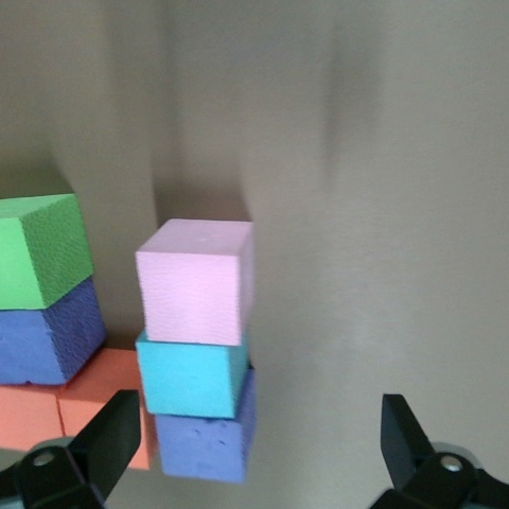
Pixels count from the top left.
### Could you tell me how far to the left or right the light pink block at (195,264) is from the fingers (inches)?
Roughly 1.6 inches to the left.

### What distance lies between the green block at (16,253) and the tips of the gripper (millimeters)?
Something like 183 millimeters.

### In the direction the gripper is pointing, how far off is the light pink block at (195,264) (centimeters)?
I'd say 6.8 centimeters.

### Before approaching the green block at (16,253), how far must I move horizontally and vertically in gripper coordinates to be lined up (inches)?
Go 6.0 inches to the left and 2.3 inches up.

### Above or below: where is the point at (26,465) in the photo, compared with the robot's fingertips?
The point at (26,465) appears below the robot's fingertips in the photo.

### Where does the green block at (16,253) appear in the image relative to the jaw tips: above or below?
The green block at (16,253) appears above the jaw tips in the image.

